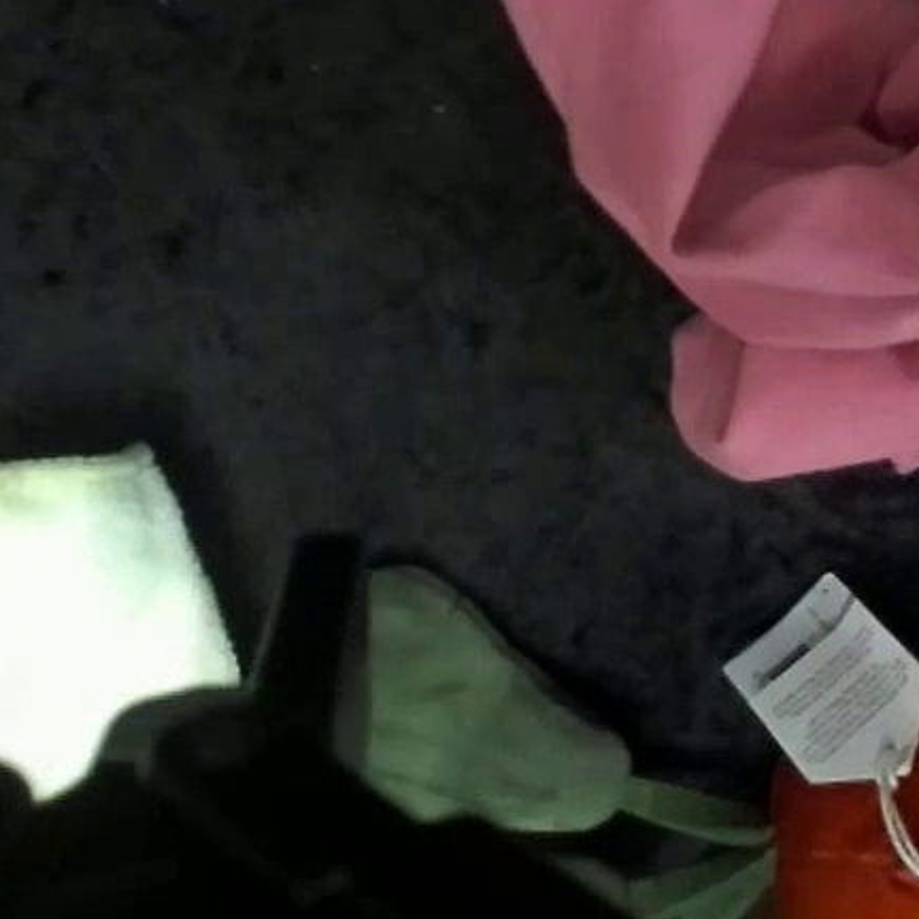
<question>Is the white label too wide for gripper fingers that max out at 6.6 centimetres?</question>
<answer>no</answer>
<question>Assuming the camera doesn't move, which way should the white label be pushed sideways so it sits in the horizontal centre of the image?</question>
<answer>left</answer>
